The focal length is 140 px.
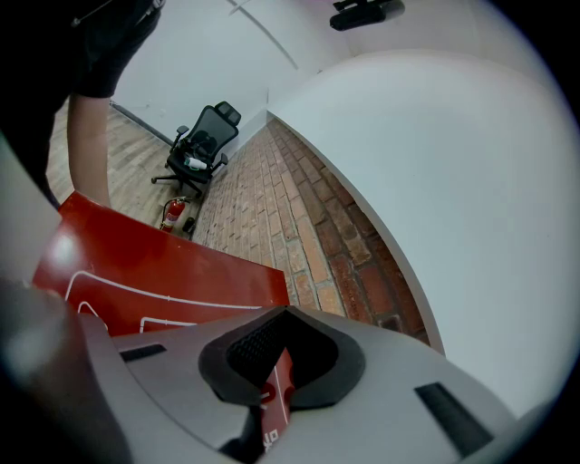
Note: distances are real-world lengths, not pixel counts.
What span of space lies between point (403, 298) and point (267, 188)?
2.427 feet

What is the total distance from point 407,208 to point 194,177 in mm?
1743

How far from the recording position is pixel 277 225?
54.8 cm

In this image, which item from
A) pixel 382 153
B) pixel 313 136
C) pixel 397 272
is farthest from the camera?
pixel 313 136

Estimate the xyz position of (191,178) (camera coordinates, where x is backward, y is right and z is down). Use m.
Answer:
(-1.255, -1.043, -0.677)

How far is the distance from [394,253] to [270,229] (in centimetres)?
45.0

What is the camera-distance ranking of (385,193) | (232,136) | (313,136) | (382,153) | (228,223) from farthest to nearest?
(232,136), (228,223), (313,136), (382,153), (385,193)

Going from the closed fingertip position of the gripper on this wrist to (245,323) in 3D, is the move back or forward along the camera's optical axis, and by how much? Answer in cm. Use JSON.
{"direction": "back", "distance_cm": 2.7}

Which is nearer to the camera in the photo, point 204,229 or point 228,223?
point 228,223

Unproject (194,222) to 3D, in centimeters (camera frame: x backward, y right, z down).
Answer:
(-138.4, -104.9, -19.4)

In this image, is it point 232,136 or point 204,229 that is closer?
point 204,229

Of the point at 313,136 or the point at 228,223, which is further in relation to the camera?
the point at 228,223

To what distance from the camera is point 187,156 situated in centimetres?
117.8

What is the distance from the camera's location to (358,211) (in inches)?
14.33

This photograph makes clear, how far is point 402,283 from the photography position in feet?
0.770

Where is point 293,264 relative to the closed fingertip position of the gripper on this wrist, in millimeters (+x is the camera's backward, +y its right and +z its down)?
(-322, 29, 26)

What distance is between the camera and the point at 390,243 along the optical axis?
0.651 feet

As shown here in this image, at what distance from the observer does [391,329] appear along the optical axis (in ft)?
0.690

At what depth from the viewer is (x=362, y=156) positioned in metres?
0.251

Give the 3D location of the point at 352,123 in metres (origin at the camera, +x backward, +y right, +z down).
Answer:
(-0.316, 0.199, -0.351)

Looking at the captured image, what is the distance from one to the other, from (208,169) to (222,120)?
63.4cm

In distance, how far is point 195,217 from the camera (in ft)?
5.157

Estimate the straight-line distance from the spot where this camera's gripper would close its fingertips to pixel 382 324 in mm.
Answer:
275

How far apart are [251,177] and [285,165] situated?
0.346 m

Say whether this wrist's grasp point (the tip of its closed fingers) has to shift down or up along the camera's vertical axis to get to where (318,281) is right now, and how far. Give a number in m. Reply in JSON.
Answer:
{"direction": "down", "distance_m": 0.062}

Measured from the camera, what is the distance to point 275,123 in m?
1.314

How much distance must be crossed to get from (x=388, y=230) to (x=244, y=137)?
7.417 ft
